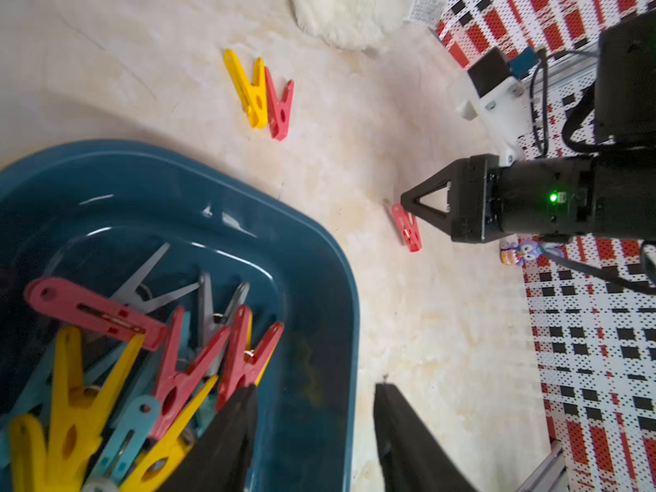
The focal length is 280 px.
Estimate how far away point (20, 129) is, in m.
0.134
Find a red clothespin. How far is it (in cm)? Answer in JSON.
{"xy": [242, 371], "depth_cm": 15.4}
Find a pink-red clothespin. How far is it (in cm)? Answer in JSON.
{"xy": [404, 219], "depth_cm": 31.1}
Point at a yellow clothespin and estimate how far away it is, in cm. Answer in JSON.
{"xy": [251, 91], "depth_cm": 20.9}
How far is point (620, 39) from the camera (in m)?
0.148
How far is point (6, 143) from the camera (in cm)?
13.0
